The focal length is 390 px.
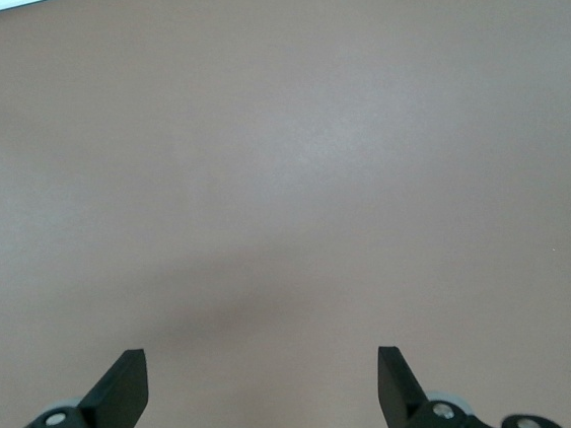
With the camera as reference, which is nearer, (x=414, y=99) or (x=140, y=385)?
(x=140, y=385)

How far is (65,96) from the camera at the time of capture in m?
0.65

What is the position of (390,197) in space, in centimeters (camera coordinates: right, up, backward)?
(17.5, 2.8, -65.2)

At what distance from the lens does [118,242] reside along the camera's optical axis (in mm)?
661

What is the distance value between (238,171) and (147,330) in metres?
0.31

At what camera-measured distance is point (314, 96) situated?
0.64 m

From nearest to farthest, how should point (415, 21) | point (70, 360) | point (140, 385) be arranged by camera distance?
1. point (140, 385)
2. point (415, 21)
3. point (70, 360)

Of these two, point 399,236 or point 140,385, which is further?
point 399,236

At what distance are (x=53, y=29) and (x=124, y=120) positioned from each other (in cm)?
18.6

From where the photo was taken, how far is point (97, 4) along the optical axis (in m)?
0.64

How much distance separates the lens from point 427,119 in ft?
2.11

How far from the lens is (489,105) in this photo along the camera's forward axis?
0.64 m

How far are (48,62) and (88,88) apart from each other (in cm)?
7.9

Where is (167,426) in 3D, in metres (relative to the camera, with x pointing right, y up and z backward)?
(-0.204, -0.369, -0.680)

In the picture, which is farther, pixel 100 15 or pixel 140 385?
pixel 100 15

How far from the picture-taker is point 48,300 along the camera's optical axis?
0.67 m

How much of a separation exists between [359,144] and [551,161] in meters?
0.32

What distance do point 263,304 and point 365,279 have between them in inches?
7.01

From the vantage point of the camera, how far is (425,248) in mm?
657

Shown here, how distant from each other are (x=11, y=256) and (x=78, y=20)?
40.9cm

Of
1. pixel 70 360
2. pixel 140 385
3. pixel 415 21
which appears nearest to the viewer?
pixel 140 385

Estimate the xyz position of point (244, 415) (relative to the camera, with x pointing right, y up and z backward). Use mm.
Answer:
(-70, -349, -678)

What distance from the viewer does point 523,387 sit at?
67.1cm
